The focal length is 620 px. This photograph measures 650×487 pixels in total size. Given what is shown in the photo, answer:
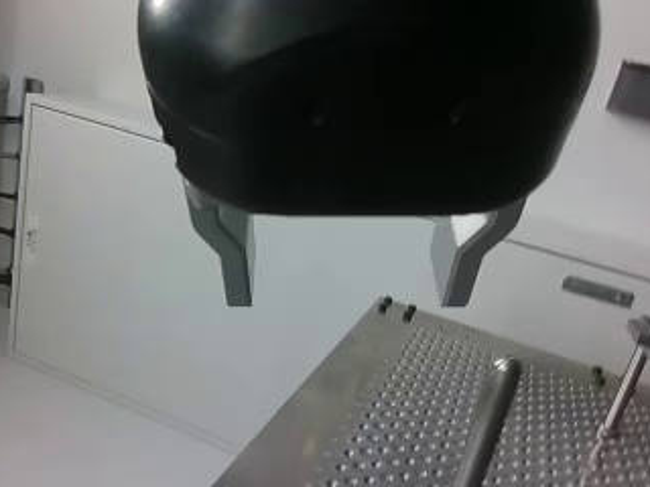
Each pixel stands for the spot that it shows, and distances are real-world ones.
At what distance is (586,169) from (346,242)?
1.715 ft

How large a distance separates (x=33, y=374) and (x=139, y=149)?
660 mm

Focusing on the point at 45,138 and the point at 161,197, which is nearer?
the point at 161,197

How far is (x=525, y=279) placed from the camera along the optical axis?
1121 millimetres

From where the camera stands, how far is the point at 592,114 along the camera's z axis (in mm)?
1282

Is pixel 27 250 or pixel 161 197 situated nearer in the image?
pixel 161 197

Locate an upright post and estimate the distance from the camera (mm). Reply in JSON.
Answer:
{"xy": [486, 416], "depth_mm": 250}

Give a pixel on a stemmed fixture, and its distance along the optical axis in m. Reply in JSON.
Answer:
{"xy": [648, 345], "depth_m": 0.485}

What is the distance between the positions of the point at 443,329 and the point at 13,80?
1.562 metres

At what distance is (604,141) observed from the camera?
4.208ft

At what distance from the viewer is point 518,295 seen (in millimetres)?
1129

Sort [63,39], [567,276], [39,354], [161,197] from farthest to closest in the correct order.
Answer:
[63,39], [39,354], [161,197], [567,276]

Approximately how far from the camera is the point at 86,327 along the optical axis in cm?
150.1

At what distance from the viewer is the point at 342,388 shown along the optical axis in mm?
519

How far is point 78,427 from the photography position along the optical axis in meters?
1.383

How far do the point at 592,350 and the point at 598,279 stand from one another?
0.424ft

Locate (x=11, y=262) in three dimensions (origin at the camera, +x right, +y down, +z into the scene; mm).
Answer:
(-940, 58, 1821)

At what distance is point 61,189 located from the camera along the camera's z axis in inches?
57.43

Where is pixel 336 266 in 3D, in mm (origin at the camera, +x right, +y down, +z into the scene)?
(22, 47, 1241)
